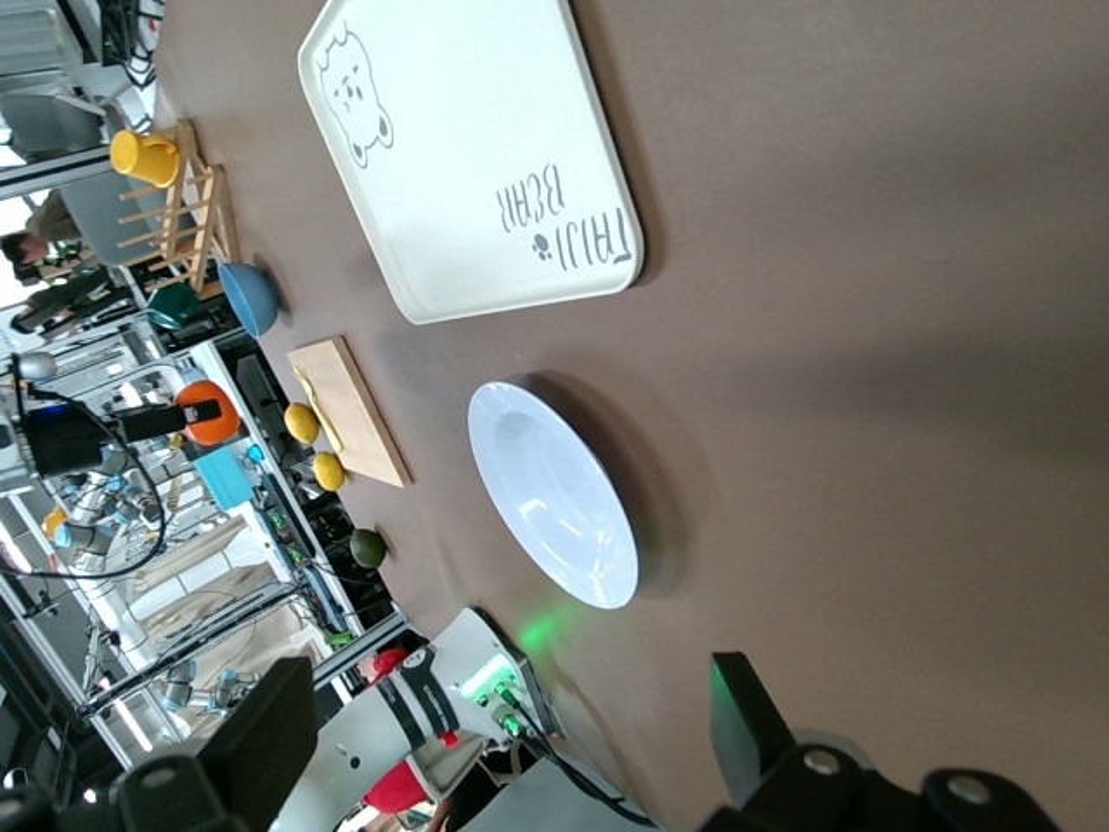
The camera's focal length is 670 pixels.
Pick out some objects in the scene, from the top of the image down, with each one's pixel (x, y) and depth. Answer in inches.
- white rectangular tray: [470, 143]; 18.8 in
- yellow mug: [155, 160]; 41.5 in
- wooden dish rack: [196, 219]; 46.8 in
- blue bowl: [253, 299]; 43.4 in
- wooden cutting board: [333, 383]; 41.5 in
- yellow lemon: [300, 418]; 50.1 in
- yellow lemon: [328, 470]; 52.1 in
- white oval plate: [551, 491]; 24.4 in
- green avocado: [368, 548]; 54.2 in

